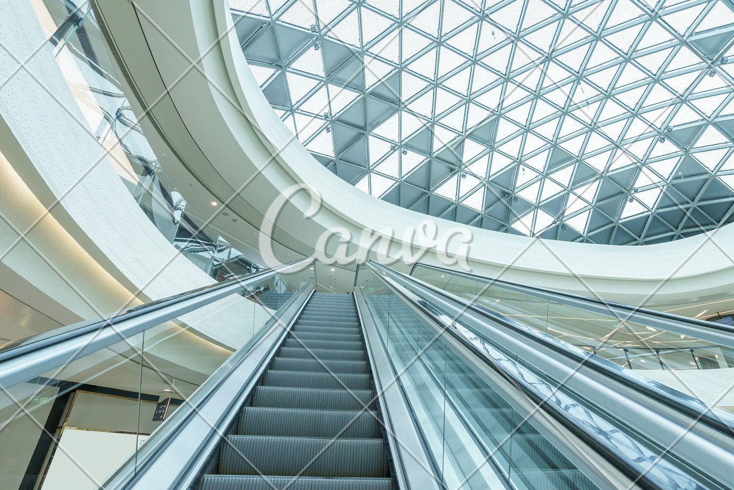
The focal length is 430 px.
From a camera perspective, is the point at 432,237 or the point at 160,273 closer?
the point at 160,273

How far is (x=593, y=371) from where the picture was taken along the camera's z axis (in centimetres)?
139

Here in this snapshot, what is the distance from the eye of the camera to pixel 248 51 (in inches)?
663

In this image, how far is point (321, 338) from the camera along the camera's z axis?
23.2 ft

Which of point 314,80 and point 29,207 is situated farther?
point 314,80

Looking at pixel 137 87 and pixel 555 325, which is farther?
pixel 137 87

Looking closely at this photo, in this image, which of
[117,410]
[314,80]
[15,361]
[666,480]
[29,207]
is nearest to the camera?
[666,480]

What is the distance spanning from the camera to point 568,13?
17.0 meters

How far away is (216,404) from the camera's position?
3303mm

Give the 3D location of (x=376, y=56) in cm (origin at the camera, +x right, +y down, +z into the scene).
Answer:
(40, -801, 1821)

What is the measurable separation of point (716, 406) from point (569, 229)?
3085 cm

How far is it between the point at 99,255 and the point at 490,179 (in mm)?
21586

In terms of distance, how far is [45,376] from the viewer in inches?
62.8

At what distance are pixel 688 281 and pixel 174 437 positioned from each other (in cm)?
2515

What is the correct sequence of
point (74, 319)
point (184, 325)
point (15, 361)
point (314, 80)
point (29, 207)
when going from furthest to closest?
point (314, 80) > point (74, 319) > point (29, 207) > point (184, 325) > point (15, 361)

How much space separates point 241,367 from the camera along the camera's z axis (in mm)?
4319

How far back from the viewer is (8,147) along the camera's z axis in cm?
559

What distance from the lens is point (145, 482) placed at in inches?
85.5

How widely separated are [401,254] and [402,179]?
5551 millimetres

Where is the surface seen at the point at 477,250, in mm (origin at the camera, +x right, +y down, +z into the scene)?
(5896, 273, 23167)

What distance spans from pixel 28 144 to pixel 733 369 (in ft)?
28.9

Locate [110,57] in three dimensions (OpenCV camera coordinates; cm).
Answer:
(-499, -365, 837)

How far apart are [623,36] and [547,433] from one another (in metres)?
21.8
